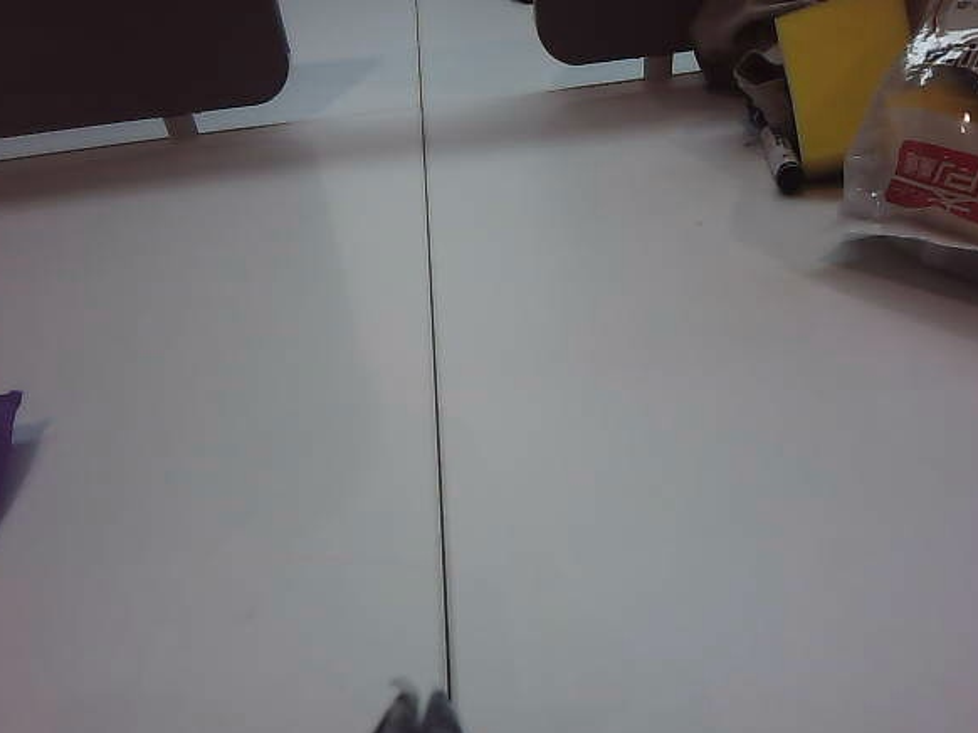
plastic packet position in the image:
(950, 142)
